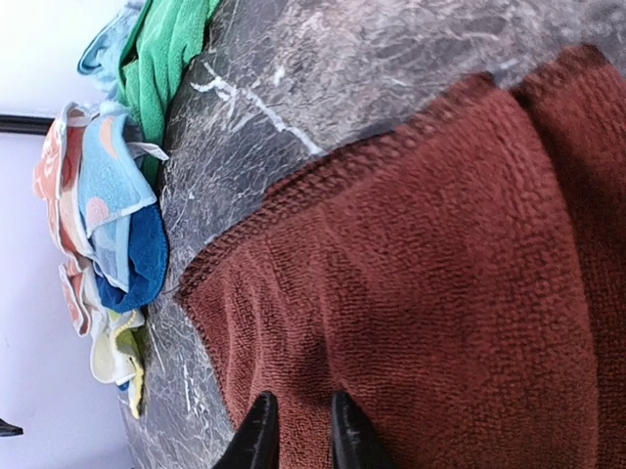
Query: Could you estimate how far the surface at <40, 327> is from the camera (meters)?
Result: ~0.486 m.
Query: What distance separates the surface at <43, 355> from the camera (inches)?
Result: ~18.8 in.
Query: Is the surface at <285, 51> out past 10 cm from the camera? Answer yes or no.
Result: Yes.
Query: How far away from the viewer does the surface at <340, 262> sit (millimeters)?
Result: ~90 mm.
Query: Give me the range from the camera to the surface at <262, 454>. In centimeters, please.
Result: ~6.5 cm.
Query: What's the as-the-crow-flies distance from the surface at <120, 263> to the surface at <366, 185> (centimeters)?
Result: ~25.9 cm.
